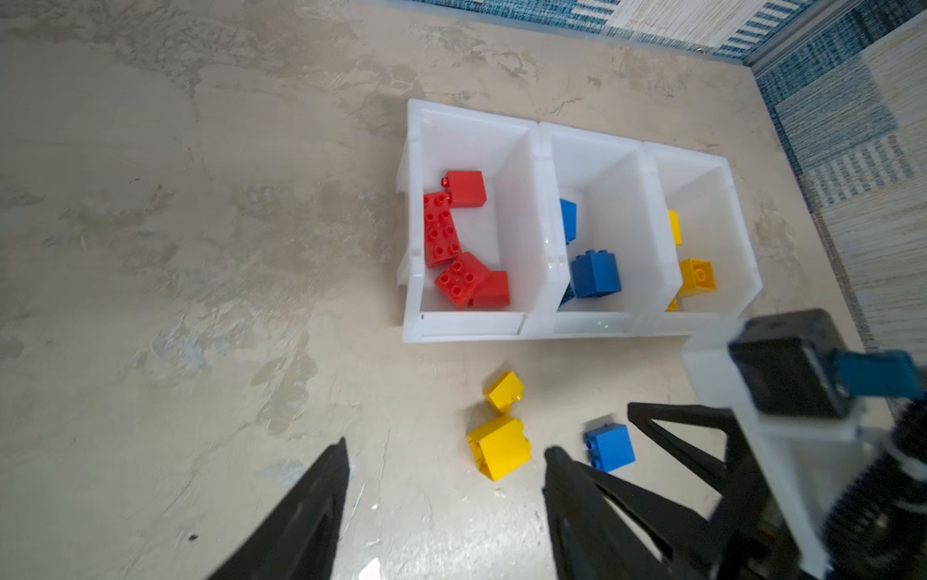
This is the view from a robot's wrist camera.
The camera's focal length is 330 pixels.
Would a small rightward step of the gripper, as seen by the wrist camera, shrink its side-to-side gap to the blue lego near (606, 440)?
yes

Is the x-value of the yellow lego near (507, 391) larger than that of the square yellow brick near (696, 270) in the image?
no

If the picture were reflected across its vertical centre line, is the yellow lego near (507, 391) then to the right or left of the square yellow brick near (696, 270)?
right

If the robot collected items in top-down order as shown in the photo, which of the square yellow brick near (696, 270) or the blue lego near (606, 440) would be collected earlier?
the square yellow brick

